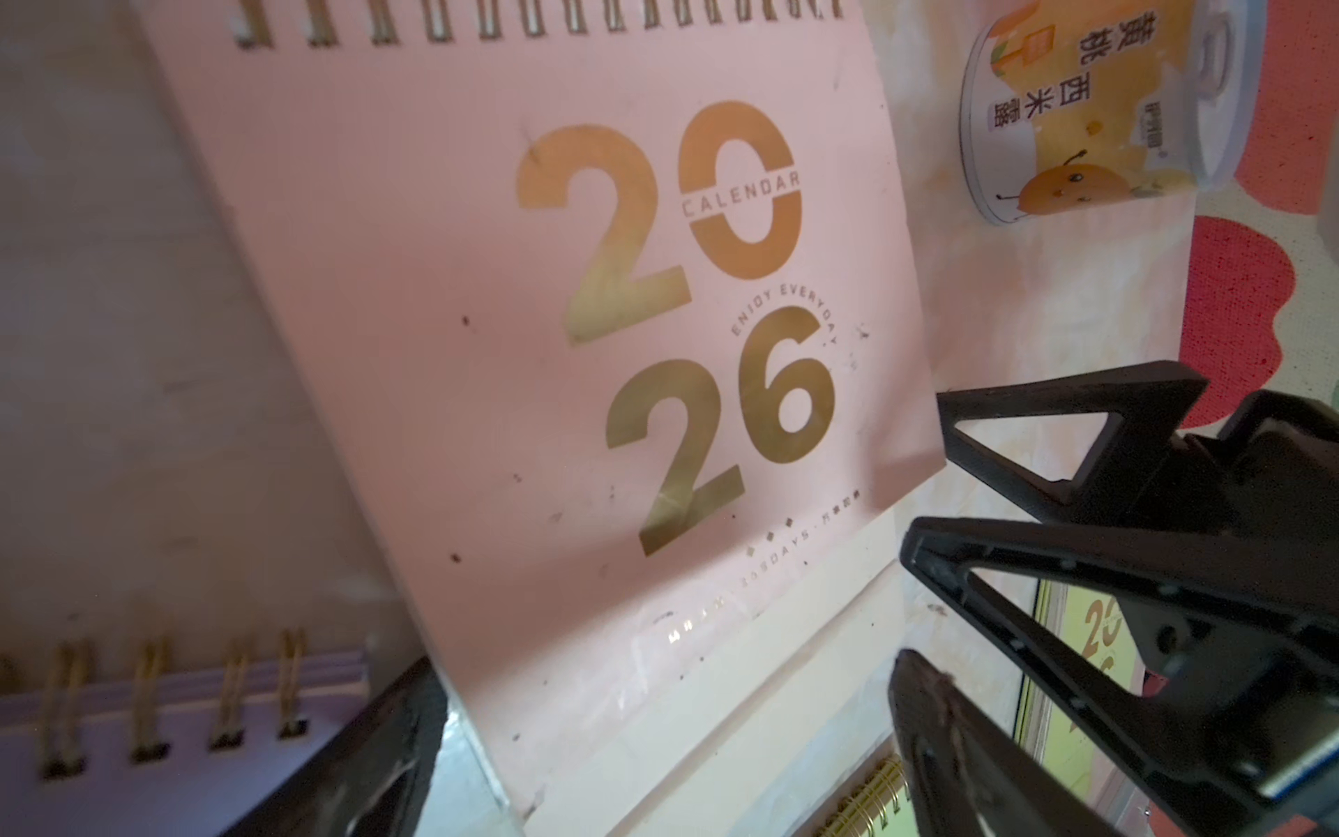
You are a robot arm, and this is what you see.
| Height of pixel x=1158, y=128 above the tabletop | 53 millimeters |
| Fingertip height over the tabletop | 29 millimeters |
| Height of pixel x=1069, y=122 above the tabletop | 32 millimeters |
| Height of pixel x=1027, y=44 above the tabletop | 19 millimeters |
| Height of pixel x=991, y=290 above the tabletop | 0 millimeters |
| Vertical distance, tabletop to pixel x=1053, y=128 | 28 millimeters |
